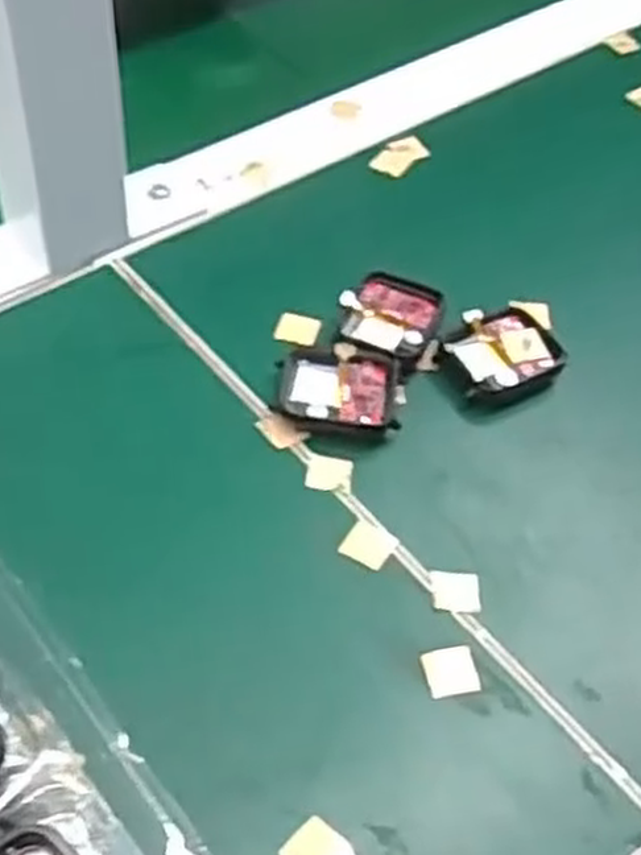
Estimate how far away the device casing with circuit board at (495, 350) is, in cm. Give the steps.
Opposite edges: (464, 401), (551, 329)
Real span ≈ 4.5 cm
Span in pixels = √((551 - 464)² + (401 - 329)²) = 113 px
Focal length ≈ 1000 px
Depth = focal length · real span / span in pixels = 1000 · 4.5 / 113 = 39.8 cm
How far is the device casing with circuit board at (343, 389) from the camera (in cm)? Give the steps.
Opposite edges: (275, 394), (396, 394)
Real span ≈ 4.6 cm
Span in pixels = 396 - 275 = 121 px
Depth = focal length · real span / span in pixels = 1000 · 4.6 / 121 = 38.0 cm
